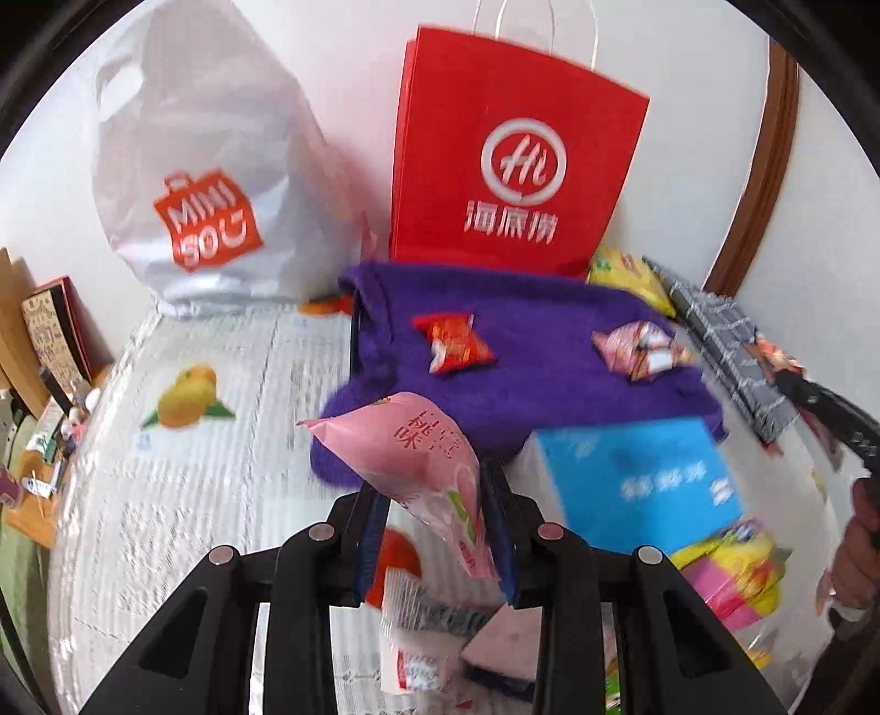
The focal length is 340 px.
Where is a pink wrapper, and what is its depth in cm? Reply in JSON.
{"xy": [407, 447], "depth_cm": 9.0}
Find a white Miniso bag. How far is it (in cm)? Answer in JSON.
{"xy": [221, 190], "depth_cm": 18.9}
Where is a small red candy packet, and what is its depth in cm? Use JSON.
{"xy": [456, 348], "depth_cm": 25.9}
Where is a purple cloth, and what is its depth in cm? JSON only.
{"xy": [548, 378], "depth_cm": 28.0}
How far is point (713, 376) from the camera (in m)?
0.340
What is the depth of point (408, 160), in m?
0.247
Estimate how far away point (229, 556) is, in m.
0.062
